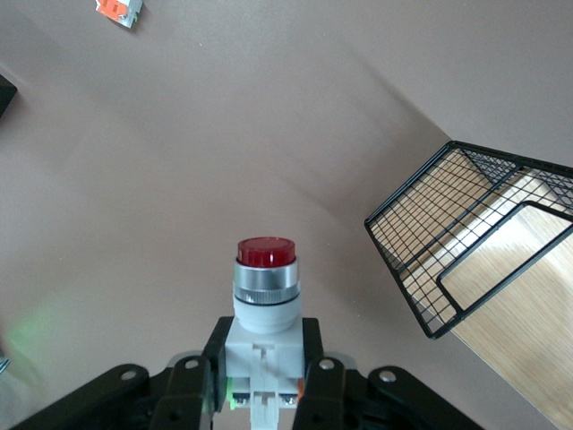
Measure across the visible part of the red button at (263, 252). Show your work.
Real size ≈ 2.3 cm
Edges: (238, 252), (295, 252)
Size in the image = 295 - 238 = 57 px
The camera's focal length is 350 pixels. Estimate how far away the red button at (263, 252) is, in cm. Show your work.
Depth = focal length · real size / size in the image = 350 · 2.3 / 57 = 14.1 cm
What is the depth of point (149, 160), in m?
0.47
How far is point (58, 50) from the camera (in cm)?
42.5
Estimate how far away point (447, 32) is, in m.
0.41
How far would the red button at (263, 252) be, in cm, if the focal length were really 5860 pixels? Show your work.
Depth = focal length · real size / size in the image = 5860 · 2.3 / 57 = 236.5 cm
